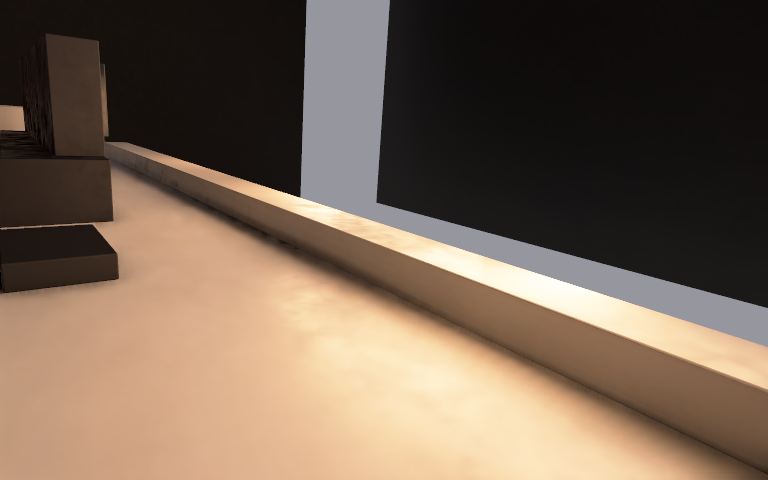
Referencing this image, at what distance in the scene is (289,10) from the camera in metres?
5.877

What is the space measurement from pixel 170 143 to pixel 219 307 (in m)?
5.491

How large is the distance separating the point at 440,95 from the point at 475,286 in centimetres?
628.4

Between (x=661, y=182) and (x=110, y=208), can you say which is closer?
(x=110, y=208)

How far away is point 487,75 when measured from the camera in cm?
577.0

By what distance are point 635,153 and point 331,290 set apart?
471.9cm

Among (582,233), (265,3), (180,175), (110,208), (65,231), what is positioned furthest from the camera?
(265,3)

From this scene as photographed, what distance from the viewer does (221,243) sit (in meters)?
0.708

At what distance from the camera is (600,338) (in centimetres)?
35.8

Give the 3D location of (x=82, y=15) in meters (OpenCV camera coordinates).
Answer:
(-2.865, -2.133, 4.646)

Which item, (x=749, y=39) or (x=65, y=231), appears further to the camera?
(x=749, y=39)

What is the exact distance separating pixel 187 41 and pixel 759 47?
5254 mm

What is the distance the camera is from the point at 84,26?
4674 mm

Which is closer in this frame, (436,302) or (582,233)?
(436,302)

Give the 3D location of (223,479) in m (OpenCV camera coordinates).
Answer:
(-0.082, 0.123, 0.251)

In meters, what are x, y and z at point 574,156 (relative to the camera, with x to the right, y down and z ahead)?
(1.948, -0.854, 5.000)

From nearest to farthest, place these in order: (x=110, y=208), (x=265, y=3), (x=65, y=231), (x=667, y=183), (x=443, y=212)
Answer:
1. (x=65, y=231)
2. (x=110, y=208)
3. (x=667, y=183)
4. (x=265, y=3)
5. (x=443, y=212)

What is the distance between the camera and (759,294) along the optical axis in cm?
387.4

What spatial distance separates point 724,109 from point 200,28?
5.090 m

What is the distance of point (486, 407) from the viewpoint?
1.097ft

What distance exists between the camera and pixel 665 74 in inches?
168.02

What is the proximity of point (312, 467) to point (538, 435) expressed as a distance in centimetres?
14.2

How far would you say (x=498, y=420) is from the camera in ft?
1.050
